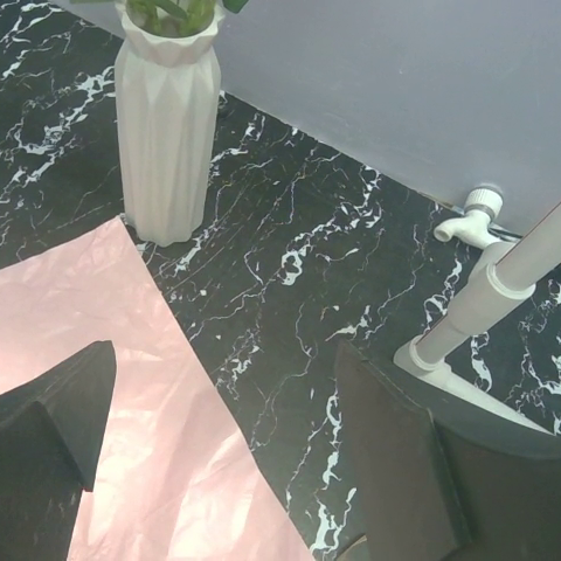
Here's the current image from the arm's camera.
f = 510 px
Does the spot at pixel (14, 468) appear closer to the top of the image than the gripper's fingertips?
No.
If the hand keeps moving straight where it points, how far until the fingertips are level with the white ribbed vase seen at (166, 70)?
Roughly 0.248 metres.
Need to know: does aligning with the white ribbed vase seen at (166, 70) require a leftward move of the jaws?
Yes.
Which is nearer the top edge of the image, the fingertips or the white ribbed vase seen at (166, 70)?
The white ribbed vase seen at (166, 70).
